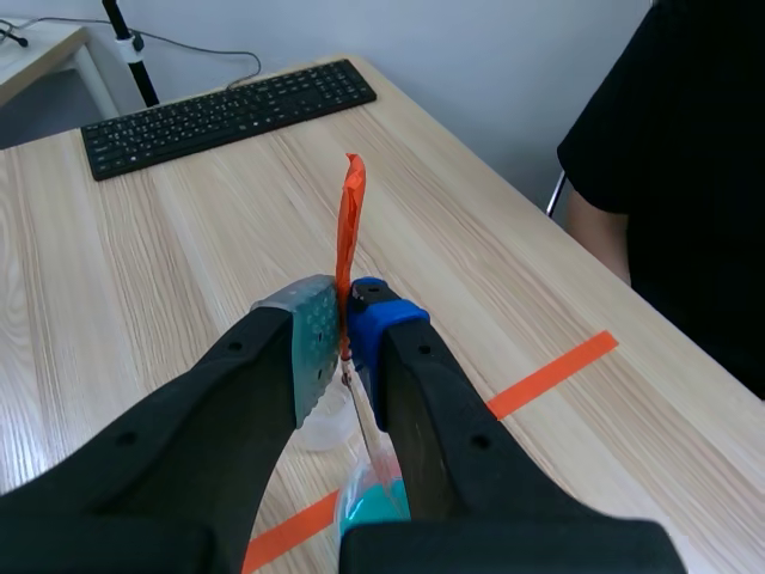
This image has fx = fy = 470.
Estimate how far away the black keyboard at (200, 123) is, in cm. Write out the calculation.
True size: about 41.5 cm
Edge pixels: (88, 154), (363, 80)
Size in pixels = sqrt((363 - 88)^2 + (154 - 80)^2) = 285 px
Depth = focal length * true size / size in pixels = 470 * 41.5 / 285 = 68.4 cm
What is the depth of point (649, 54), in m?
0.473
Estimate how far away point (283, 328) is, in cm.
9.9
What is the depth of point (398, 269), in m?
0.524
